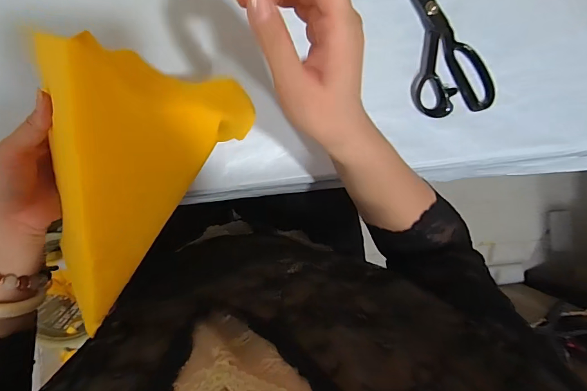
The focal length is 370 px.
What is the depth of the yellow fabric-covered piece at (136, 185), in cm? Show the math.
Edges: (88, 32), (90, 335)
True span ≈ 21.2 cm
Span in the image = √((90 - 88)² + (335 - 32)²) = 303 px
Distance from the camera = focal length × true span / span in the image = 370 × 21.2 / 303 = 25.9 cm
